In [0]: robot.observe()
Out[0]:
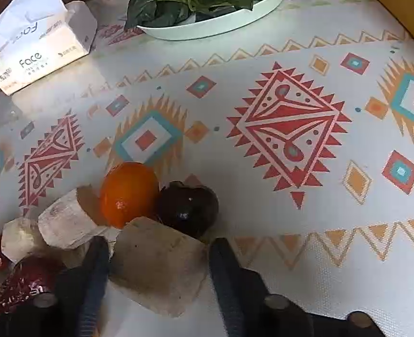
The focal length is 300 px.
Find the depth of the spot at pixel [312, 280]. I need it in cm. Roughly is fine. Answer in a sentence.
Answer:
I'd estimate 11 centimetres.
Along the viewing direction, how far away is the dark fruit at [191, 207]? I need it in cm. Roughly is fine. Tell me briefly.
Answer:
12 centimetres, roughly.
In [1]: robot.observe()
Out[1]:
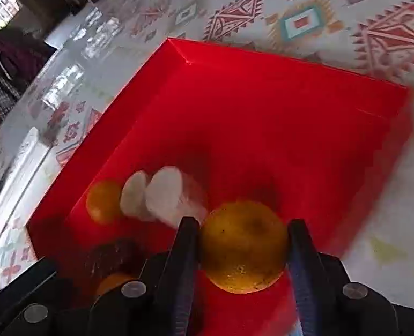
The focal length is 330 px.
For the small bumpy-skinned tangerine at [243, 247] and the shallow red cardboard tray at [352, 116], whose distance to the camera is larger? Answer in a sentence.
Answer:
That's the shallow red cardboard tray.
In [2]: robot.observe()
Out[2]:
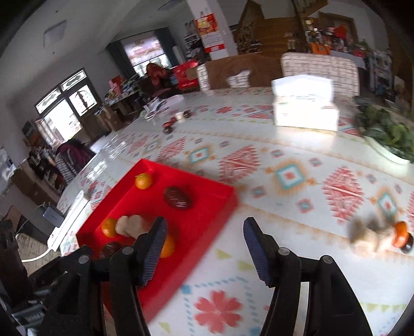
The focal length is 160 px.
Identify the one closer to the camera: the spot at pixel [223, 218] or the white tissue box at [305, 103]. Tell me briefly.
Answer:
the spot at pixel [223, 218]
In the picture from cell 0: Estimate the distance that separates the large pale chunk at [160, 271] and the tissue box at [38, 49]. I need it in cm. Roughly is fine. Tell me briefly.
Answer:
Around 31 centimetres.
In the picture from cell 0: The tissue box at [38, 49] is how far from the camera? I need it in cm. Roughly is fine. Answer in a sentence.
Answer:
It's about 28 centimetres away.
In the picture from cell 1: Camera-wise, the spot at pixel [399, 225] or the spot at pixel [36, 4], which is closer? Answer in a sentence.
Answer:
The spot at pixel [399, 225] is closest.
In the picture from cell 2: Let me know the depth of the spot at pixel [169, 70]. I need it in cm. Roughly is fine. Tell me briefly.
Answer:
296 centimetres.
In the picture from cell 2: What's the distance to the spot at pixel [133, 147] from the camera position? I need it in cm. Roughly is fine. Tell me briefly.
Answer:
Estimated at 49 centimetres.
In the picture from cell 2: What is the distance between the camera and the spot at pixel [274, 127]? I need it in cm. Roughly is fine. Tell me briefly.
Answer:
Somewhere near 31 centimetres.
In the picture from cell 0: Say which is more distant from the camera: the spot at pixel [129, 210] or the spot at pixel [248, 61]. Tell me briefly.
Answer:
The spot at pixel [248, 61].
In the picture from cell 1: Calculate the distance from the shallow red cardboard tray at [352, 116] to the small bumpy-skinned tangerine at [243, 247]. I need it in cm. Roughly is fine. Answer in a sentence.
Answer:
That's roughly 13 centimetres.
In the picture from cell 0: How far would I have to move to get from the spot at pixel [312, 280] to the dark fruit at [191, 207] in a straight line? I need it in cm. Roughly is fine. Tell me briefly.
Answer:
6 centimetres
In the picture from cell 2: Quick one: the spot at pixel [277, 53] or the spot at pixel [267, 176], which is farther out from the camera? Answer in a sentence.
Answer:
The spot at pixel [277, 53] is the more distant one.
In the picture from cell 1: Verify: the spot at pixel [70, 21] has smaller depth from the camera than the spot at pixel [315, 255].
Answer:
nope
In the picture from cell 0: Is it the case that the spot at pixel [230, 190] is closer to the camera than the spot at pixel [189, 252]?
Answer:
nope
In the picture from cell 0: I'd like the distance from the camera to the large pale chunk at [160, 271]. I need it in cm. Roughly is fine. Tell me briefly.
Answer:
Depth: 10 centimetres.
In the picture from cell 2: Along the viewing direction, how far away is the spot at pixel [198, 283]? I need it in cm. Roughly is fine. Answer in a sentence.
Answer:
The camera is 16 centimetres from the spot at pixel [198, 283].
